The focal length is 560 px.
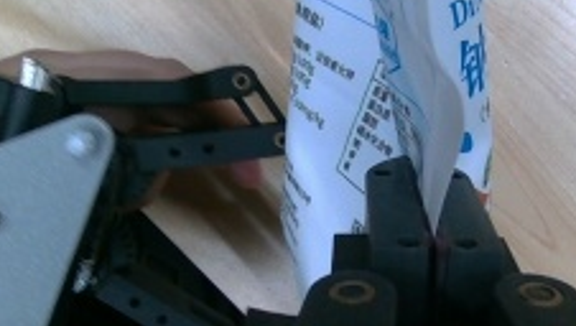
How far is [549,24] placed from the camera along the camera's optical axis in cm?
24.9

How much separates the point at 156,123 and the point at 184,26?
0.360 feet

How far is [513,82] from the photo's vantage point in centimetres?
25.3

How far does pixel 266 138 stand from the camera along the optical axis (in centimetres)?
18.1

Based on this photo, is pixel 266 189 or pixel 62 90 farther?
pixel 266 189

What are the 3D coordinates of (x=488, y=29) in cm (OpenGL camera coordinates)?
(9.5, 6.3, -25.4)

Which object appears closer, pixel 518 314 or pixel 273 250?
pixel 518 314

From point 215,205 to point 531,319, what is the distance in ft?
0.75

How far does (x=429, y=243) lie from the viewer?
80 mm

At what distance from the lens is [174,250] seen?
12.14 inches

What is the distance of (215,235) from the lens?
28.4cm

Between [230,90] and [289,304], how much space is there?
5.53 inches

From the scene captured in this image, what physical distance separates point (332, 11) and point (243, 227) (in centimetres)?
19.4

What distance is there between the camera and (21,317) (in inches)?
5.43

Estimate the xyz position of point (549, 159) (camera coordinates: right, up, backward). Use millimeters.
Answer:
(125, 2, -251)

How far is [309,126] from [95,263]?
0.316 feet

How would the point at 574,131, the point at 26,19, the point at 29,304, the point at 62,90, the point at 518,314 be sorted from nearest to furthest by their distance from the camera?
1. the point at 518,314
2. the point at 29,304
3. the point at 62,90
4. the point at 574,131
5. the point at 26,19

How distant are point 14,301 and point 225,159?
0.07m

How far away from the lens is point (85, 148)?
0.14m

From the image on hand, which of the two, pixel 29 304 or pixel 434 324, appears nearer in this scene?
pixel 434 324

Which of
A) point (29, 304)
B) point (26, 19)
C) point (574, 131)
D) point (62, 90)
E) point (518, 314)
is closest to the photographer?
point (518, 314)

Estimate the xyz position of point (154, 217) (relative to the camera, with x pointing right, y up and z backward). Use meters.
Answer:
(-0.066, -0.028, -0.289)

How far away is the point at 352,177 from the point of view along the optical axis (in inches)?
4.24
